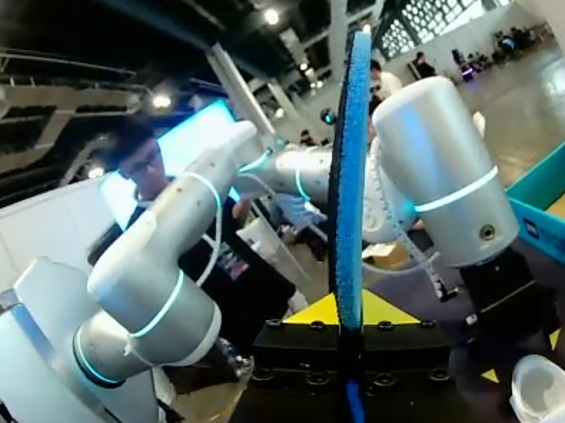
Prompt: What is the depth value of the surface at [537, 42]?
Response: About 443.6 cm

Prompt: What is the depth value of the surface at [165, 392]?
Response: About 261.9 cm

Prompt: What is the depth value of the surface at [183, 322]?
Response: About 36.4 cm

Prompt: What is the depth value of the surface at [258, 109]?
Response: About 689.7 cm

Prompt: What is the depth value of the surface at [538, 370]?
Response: About 26.7 cm

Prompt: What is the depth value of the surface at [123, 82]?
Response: About 563.1 cm

